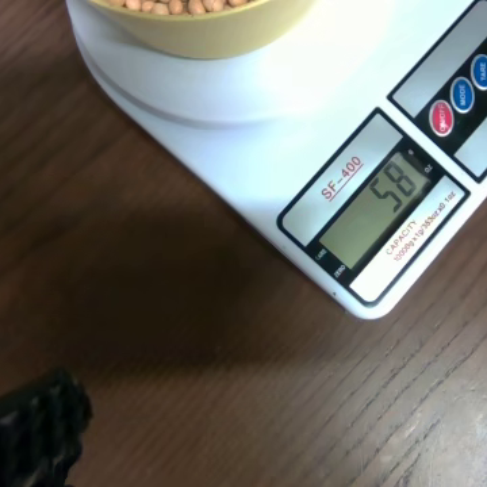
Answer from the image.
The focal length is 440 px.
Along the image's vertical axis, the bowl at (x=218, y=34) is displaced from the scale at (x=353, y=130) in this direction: up.
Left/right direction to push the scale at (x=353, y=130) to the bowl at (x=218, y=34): left.
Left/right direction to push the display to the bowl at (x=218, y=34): left.
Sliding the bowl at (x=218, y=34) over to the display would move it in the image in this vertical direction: down.
